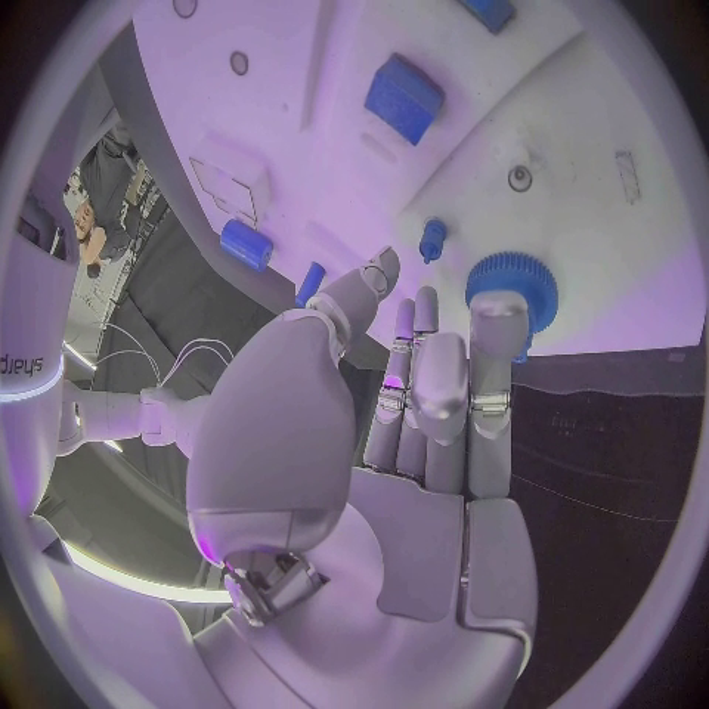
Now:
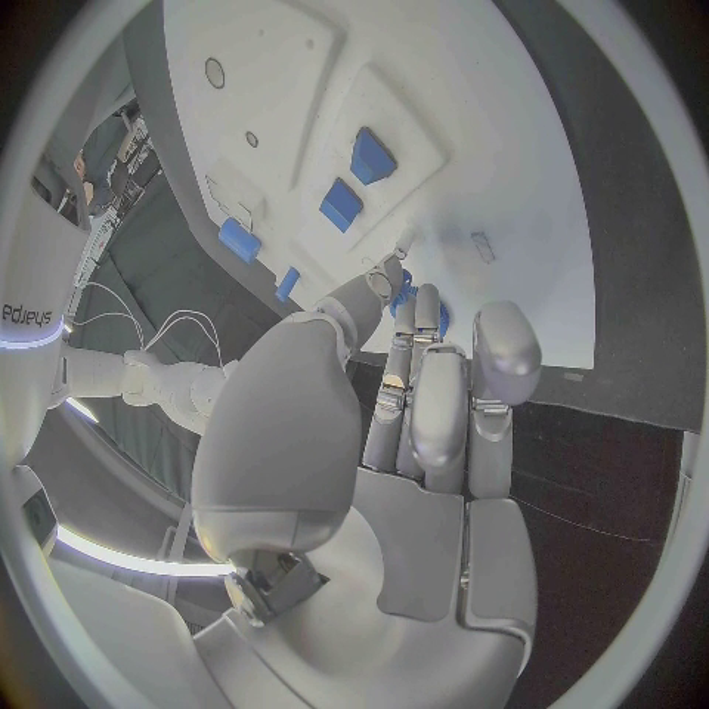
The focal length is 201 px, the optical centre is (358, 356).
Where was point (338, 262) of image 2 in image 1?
[384, 237]
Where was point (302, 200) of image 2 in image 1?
[322, 143]
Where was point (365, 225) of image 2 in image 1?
[442, 146]
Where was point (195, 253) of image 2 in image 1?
[213, 281]
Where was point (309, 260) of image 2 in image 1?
[338, 246]
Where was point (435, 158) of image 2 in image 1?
moved
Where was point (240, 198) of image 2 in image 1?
[234, 173]
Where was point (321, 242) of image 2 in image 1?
[355, 211]
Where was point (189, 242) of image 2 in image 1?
[206, 271]
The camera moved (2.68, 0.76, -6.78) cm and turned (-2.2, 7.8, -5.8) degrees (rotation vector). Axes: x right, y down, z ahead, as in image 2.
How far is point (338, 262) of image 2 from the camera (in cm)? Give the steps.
Same point in image 1: (384, 237)
Lens distortion: too large to triangulate
Estimated depth ≈ 19.5 cm
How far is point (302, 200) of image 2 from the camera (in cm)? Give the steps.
Same point in image 1: (322, 143)
Lens distortion: too large to triangulate
Estimated depth ≈ 14.6 cm
